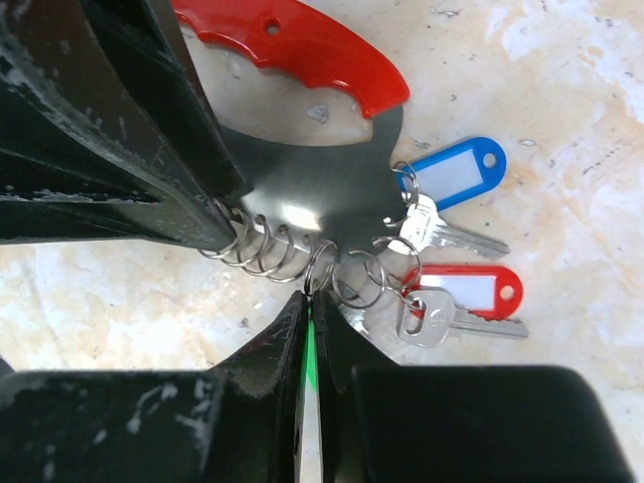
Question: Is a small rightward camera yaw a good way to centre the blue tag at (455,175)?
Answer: yes

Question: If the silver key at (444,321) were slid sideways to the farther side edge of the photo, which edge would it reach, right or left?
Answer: left

